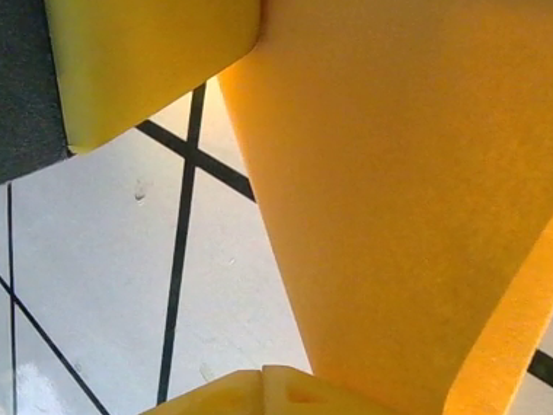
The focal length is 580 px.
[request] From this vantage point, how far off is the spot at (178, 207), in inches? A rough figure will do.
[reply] 5 in
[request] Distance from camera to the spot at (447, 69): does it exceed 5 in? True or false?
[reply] false
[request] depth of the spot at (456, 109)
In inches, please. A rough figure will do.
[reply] 3 in
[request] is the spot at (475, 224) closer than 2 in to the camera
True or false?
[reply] false
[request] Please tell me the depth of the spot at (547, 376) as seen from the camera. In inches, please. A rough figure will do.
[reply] 3 in
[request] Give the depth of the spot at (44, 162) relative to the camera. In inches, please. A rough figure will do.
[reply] 3 in
